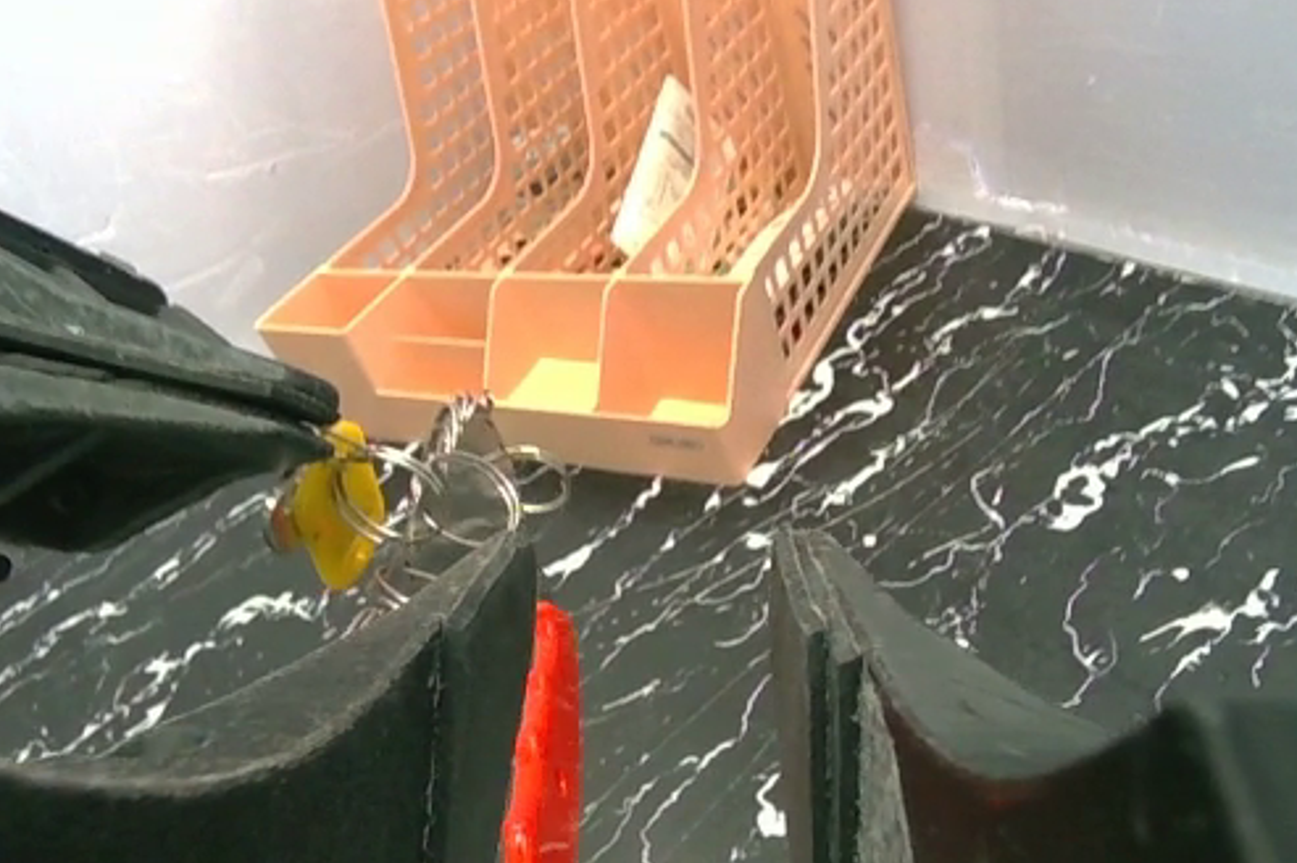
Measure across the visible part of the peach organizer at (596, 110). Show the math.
Physical size ≈ 36.3 cm
Edges: (398, 81), (911, 156)
Size in pixels = √((911 − 398)² + (156 − 81)²) = 518 px
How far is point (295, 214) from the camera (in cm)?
79.0
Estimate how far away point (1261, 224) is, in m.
0.564
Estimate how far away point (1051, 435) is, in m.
0.515
